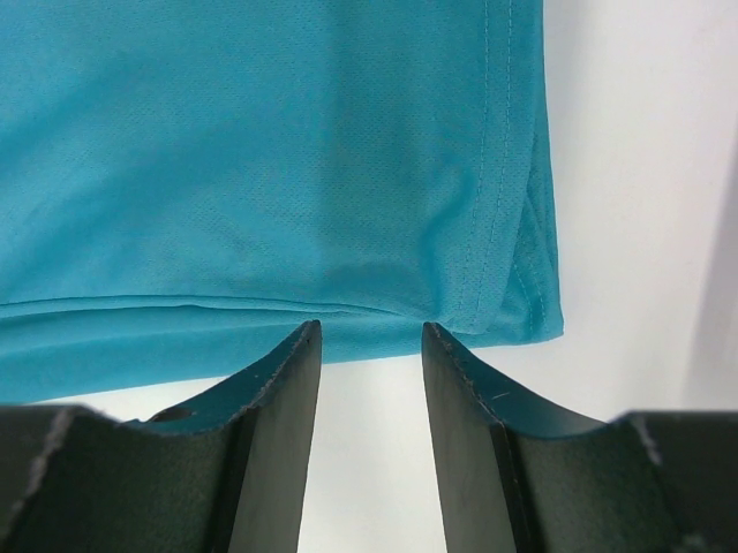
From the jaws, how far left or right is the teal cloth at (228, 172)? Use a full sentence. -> The side-to-side move that centers the gripper on the teal cloth at (228, 172) is 6.4 cm to the left.
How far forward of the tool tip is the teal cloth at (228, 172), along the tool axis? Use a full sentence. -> The approach depth from the fingertips to the teal cloth at (228, 172) is about 7.9 cm.
